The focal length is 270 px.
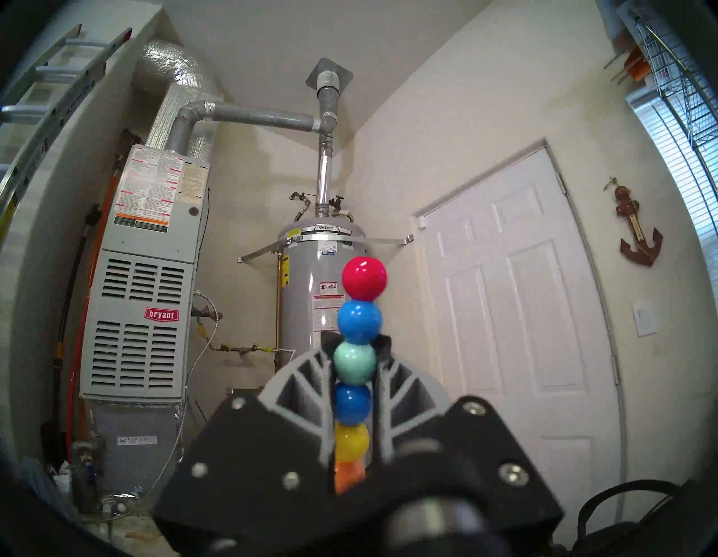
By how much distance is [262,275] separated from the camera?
1.977 m

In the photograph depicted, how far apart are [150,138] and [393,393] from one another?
5.648ft

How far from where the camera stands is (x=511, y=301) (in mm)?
1212

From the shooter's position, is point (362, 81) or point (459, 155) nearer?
point (459, 155)

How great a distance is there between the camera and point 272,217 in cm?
218.9

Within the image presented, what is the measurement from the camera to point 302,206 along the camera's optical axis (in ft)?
7.849

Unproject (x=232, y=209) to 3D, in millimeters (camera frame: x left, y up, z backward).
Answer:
(944, 516, -1997)

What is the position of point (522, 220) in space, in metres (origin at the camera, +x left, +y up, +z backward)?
(-0.775, 0.267, -1.212)

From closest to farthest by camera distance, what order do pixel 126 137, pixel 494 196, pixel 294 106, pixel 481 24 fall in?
pixel 494 196 < pixel 481 24 < pixel 126 137 < pixel 294 106

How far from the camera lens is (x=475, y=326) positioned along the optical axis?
1339 millimetres

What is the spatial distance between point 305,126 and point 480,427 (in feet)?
6.260

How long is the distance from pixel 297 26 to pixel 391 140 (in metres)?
1.040

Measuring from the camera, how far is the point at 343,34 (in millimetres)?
1643

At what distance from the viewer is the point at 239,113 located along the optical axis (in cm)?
141.5

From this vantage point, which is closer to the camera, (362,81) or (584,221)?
(584,221)

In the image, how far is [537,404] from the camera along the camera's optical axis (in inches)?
40.94

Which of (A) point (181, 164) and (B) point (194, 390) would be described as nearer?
(A) point (181, 164)

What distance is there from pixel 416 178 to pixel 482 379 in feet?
4.212

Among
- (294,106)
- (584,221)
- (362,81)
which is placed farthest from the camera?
(294,106)

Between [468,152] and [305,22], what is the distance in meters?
1.379

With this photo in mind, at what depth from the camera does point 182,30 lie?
1397 millimetres

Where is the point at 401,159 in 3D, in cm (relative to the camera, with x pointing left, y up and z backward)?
(-32.4, 85.4, -193.4)

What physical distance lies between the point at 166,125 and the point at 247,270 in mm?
1032
